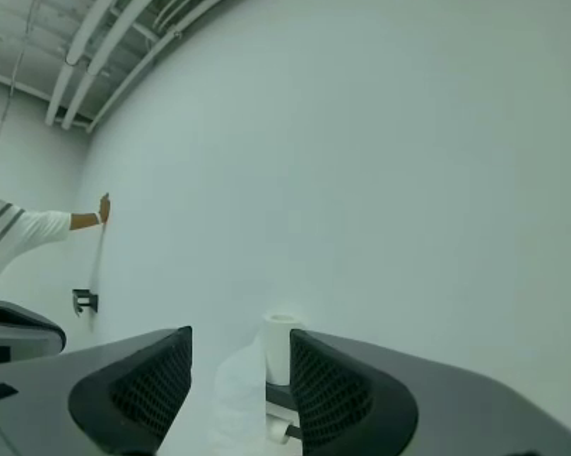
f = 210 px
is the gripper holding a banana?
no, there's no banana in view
Say whether the spot at (103, 326) sits closer to the lens than the spot at (402, 178) does.
no
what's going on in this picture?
a gripper's two dark-padded fingers point towards a white roll near a big plain wall, while someone in a striped white top reaches an arm out to the wall on the left.
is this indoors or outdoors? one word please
indoors
Measure the straight-line distance from the spot at (103, 326) to the roll seen at (281, 345). A rough figure will do.
~37 inches
What depth would a depth sensor at the camera report for the spot at (60, 253)? A rough figure will do.
~49 inches
depth of the roll seen at (281, 345)
A rough figure will do.
~12 inches
